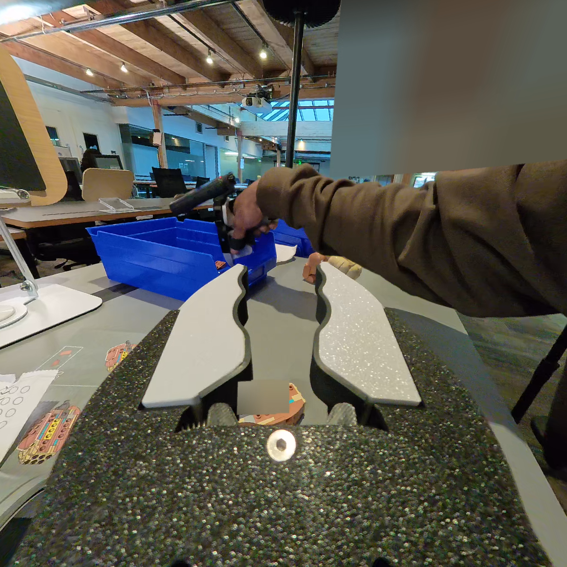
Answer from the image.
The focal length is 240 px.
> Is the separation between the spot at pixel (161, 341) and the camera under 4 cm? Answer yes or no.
No
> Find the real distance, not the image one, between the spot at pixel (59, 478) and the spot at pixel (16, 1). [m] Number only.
4.805
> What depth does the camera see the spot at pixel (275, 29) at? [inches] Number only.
145.6
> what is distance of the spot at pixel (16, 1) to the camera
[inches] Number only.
99.4
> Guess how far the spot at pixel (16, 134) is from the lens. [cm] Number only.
35.6
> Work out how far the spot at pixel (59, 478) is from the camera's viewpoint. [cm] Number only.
4.8
